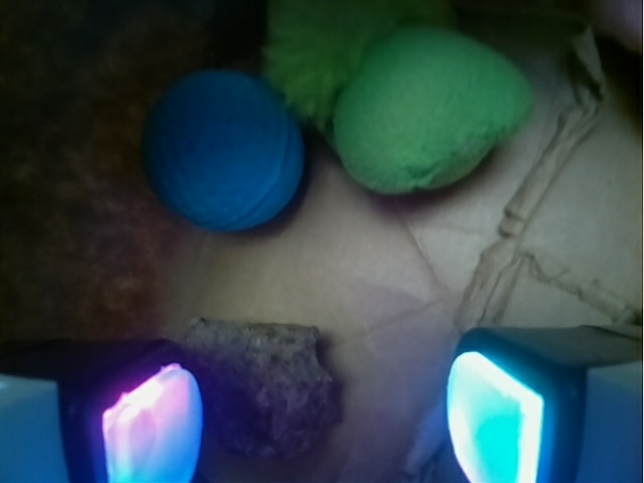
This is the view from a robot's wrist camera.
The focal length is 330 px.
> Estimate the real-world distance between the smooth blue ball located at (223,148) and pixel (434,405).
roughly 0.079 m
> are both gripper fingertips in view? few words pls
Yes, both at the bottom edge.
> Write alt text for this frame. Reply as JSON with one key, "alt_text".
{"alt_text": "Dim close-up from a gripper camera showing a blue ball, fuzzy green objects and a rough grey lump on creased brown material, with two glowing gripper fingertips at the bottom."}
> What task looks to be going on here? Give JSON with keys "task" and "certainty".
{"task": "possibly reaching to pick up the rough grey lump, which sits between the open fingers", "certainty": "low"}
